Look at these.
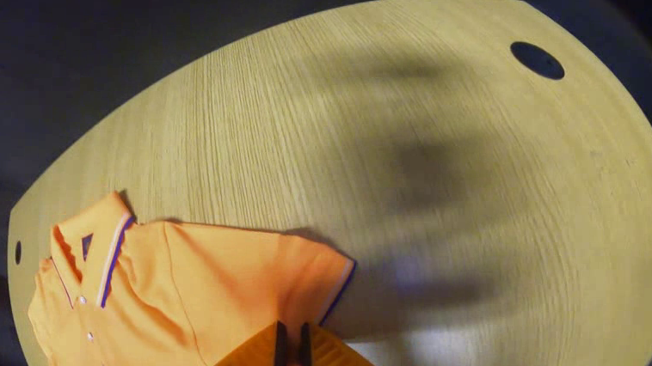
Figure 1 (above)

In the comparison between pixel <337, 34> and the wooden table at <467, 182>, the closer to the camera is the wooden table at <467, 182>.
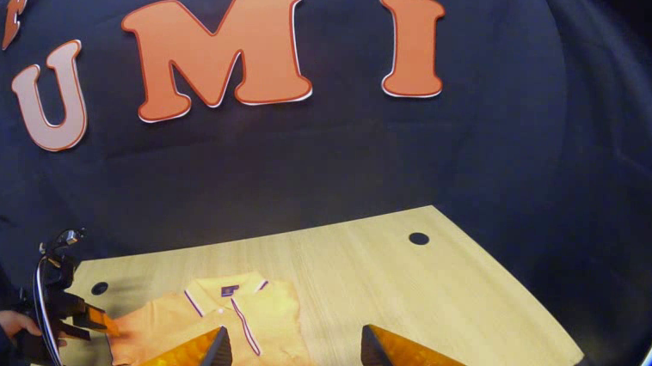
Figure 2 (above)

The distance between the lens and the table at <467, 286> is 0.470 metres.
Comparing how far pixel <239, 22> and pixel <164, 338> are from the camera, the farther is pixel <239, 22>.
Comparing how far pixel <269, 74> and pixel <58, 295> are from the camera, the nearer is pixel <58, 295>.
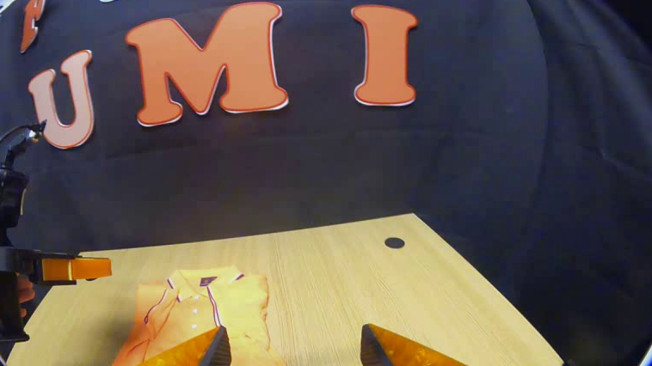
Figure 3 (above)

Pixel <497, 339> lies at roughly 0.324 metres from the camera.
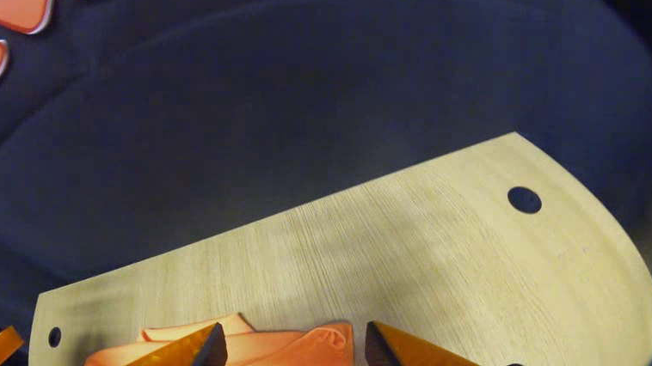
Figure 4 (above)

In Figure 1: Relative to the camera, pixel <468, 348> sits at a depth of 0.112 metres.
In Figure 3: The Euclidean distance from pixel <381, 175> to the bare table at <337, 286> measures 0.360 metres.
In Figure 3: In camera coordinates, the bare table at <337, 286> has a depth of 0.510 metres.
